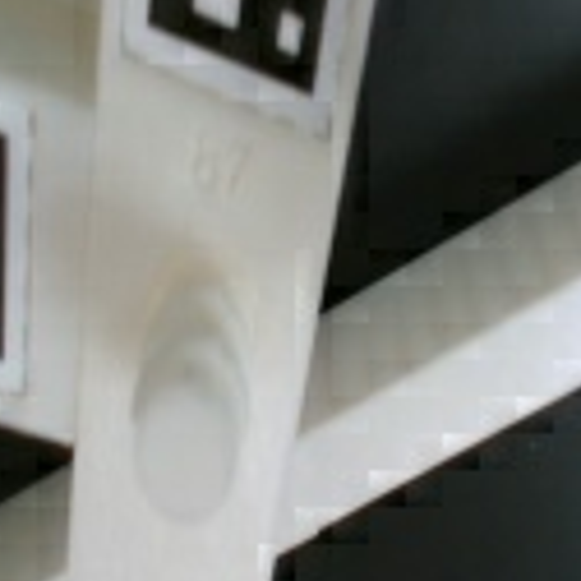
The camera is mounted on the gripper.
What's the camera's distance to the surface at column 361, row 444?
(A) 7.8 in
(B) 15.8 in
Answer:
A
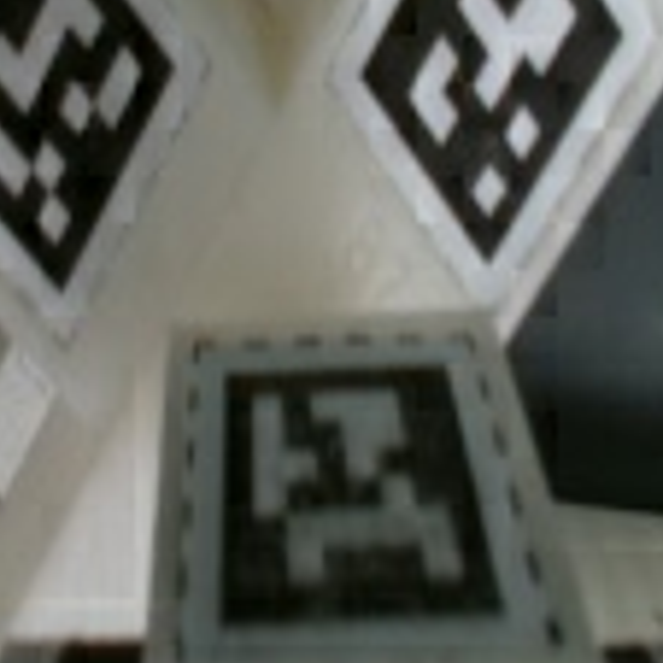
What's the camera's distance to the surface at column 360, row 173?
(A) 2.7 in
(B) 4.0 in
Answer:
B
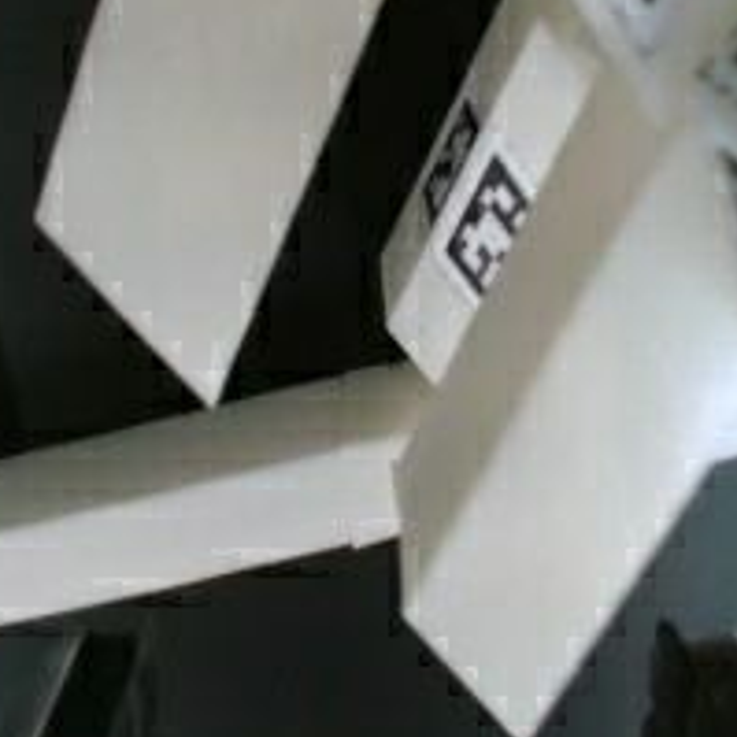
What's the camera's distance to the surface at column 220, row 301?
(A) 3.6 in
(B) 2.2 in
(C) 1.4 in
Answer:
A
